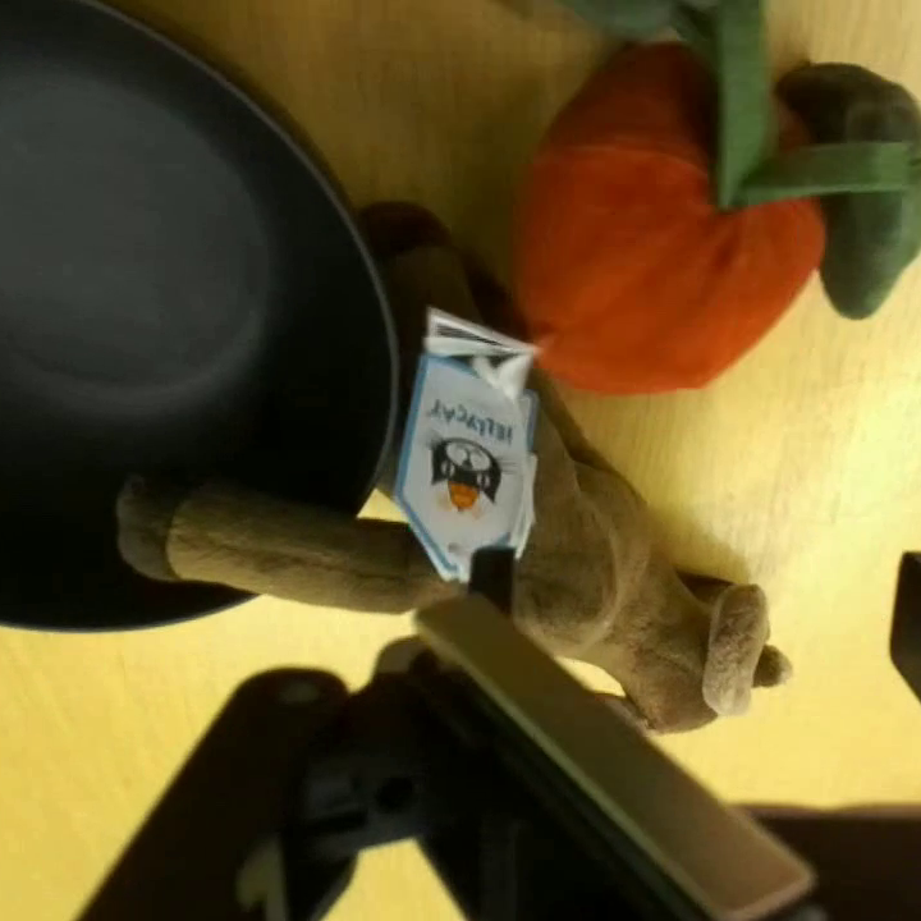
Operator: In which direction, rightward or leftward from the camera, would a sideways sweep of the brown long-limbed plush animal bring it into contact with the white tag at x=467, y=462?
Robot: Leftward.
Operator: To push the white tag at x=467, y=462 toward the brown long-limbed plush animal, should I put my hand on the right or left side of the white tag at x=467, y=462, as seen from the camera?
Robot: Left.
